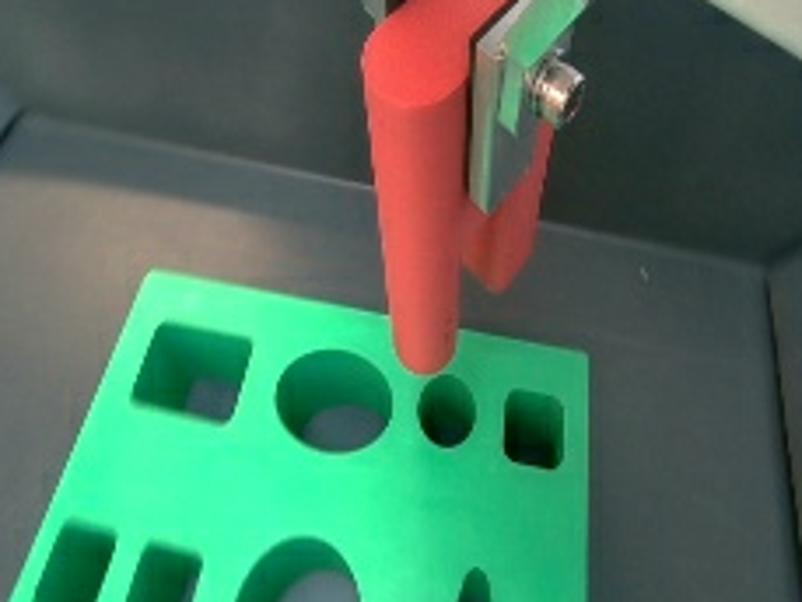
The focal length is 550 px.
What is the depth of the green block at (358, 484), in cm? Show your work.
True size: about 23.1 cm
Edge pixels: (61, 484), (586, 484)
Size in pixels = 586 - 61 = 525 px
Depth = focal length * true size / size in pixels = 550 * 23.1 / 525 = 24.2 cm
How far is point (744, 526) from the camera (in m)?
0.272
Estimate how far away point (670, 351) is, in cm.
31.6
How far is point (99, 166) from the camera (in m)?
0.391
